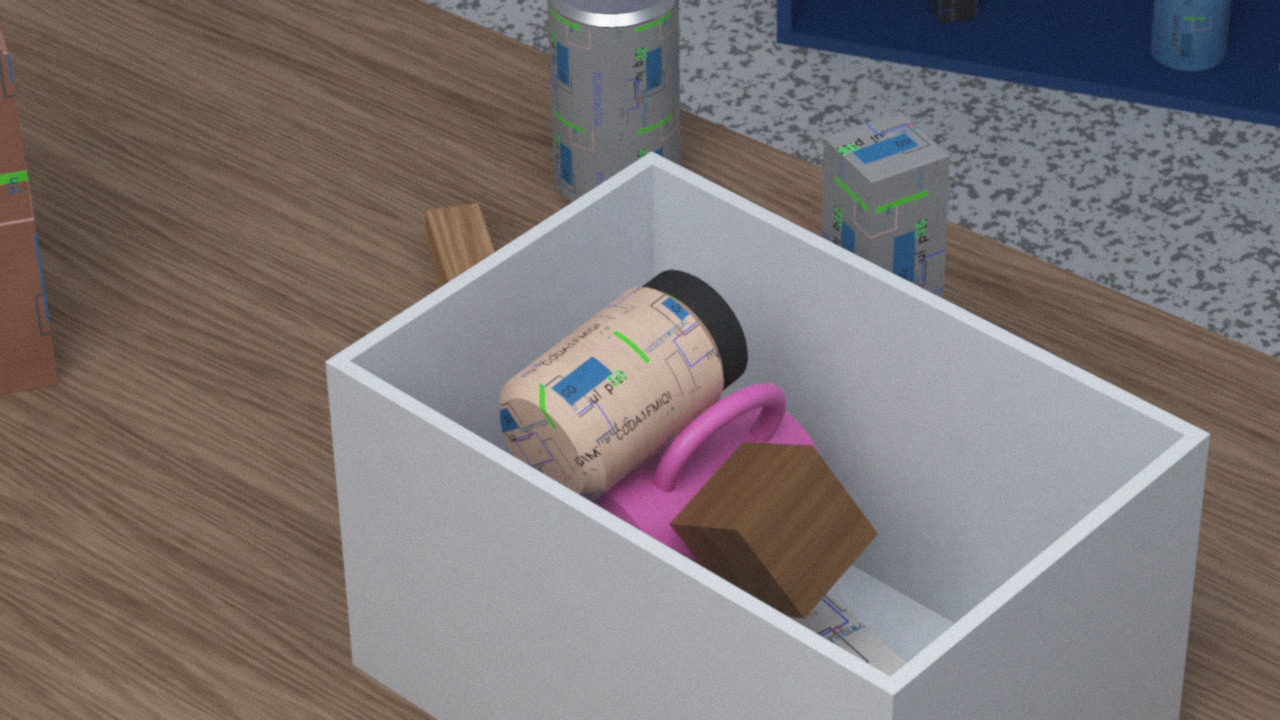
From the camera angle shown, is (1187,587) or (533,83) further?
(533,83)

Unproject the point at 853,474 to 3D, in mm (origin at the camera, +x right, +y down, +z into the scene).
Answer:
(95, 51, 1569)

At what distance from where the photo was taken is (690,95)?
3180 mm

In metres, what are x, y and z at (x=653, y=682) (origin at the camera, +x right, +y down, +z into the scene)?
(0.005, 0.128, 1.400)

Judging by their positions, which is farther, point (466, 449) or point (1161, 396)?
point (1161, 396)

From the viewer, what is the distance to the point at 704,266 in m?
1.57

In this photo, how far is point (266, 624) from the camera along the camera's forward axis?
1581 mm

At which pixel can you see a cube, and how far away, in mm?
[775, 525], 1432 mm

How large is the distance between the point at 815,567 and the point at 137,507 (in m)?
0.37

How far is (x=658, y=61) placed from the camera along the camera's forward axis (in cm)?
176.9

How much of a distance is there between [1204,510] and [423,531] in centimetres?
38.8

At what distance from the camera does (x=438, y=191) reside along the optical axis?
1.84 m

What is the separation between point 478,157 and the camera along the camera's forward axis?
1.86m

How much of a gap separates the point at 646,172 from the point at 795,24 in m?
1.70

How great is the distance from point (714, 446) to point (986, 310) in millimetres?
294

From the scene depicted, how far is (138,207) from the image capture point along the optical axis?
1.83 metres

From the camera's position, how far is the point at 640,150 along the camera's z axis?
5.890 feet
